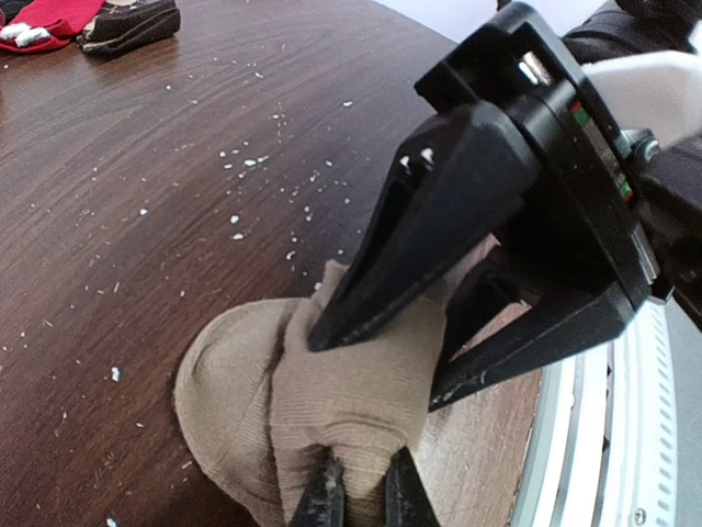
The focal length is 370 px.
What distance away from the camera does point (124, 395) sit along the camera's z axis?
0.10 metres

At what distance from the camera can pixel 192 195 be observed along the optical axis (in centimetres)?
15.4

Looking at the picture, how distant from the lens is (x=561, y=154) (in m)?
0.07

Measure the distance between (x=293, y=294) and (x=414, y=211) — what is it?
7.6cm

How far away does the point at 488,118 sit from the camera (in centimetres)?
7.2

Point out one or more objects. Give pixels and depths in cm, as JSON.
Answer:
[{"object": "light tan-brown ribbed fabric sock", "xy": [252, 407], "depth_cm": 10.4}]

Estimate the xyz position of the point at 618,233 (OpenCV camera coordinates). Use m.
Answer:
(0.065, -0.011, 0.078)

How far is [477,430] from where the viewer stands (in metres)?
0.14

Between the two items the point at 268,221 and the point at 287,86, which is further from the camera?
the point at 287,86

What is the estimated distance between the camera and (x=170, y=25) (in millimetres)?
213

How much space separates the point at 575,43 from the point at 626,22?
0.02 metres

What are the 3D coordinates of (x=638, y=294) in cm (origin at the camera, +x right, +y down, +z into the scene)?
(7.8, 0.6, 8.4)

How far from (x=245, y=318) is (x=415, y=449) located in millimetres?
73

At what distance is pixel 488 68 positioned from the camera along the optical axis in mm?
80

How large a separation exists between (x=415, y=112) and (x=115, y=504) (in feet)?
0.99

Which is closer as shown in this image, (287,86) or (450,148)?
(450,148)

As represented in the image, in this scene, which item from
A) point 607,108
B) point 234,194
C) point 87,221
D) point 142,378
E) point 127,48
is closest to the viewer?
point 607,108

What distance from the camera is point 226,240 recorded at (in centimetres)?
14.8
